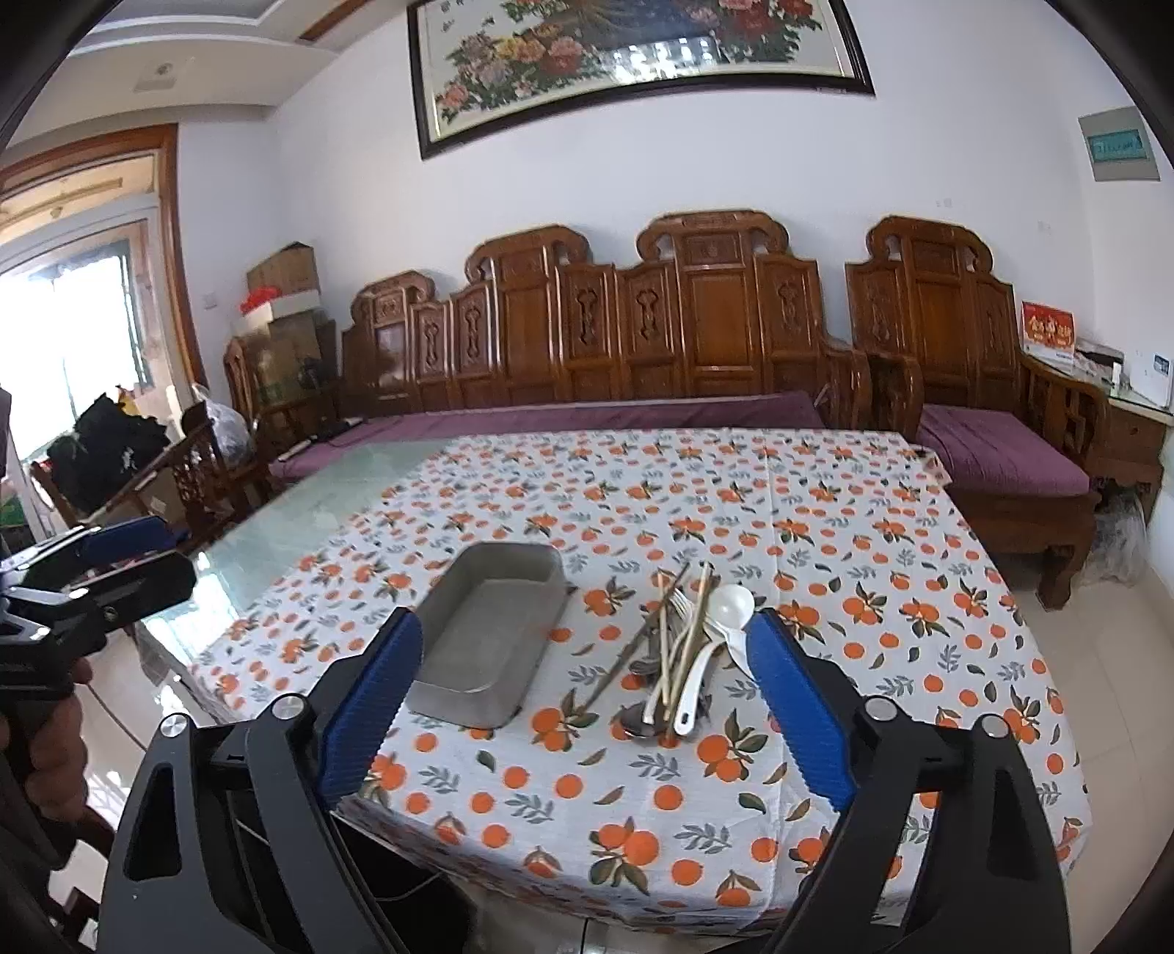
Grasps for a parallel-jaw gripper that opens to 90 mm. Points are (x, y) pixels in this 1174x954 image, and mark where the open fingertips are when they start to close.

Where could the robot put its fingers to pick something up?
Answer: [[677, 686], [715, 693]]

